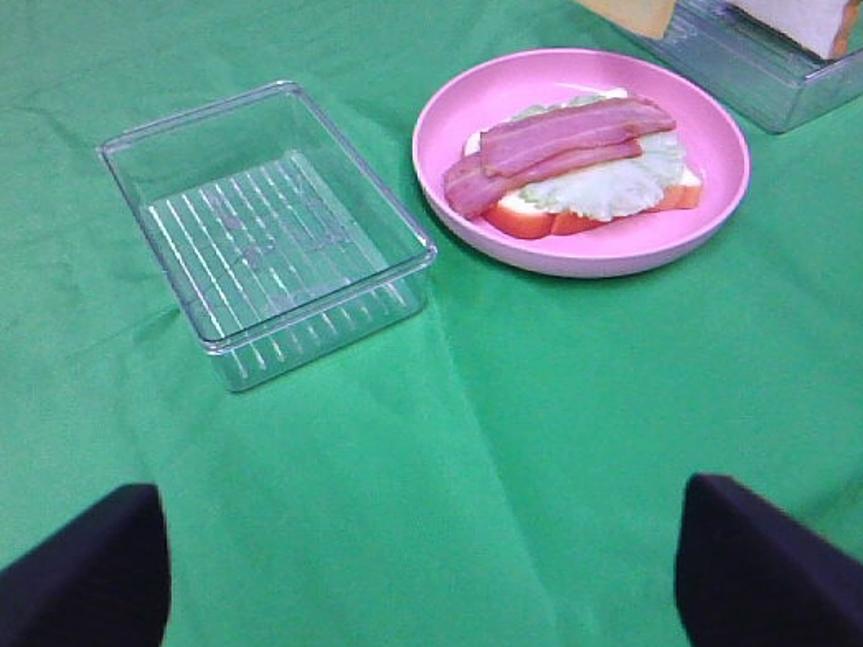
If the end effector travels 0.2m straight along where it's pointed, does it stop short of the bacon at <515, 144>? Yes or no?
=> yes
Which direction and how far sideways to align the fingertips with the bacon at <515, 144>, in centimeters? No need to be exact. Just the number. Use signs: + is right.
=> +7
